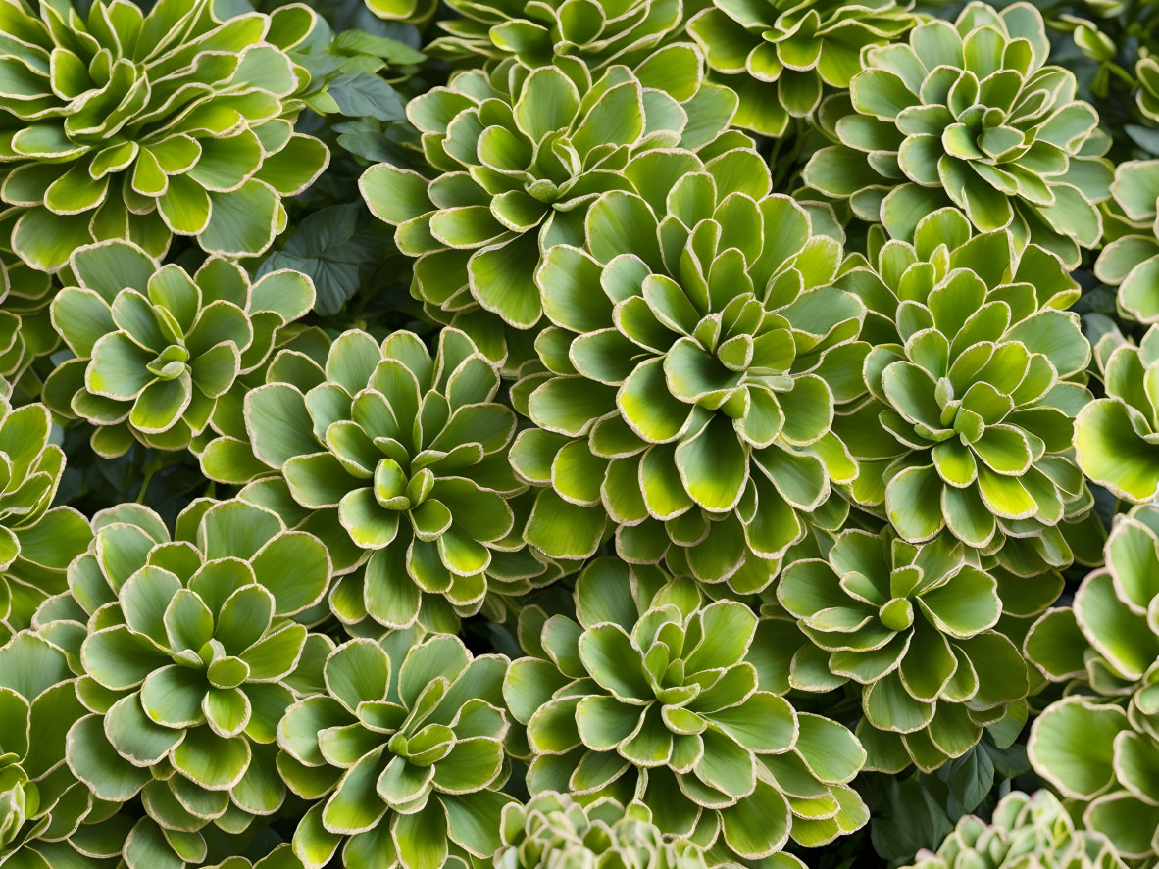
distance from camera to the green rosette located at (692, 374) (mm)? 561 mm
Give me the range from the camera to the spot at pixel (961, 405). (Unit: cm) 57.5 cm
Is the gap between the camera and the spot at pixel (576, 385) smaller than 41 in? Yes
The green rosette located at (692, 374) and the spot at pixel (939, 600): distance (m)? 0.124 m
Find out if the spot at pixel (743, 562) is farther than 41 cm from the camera Yes
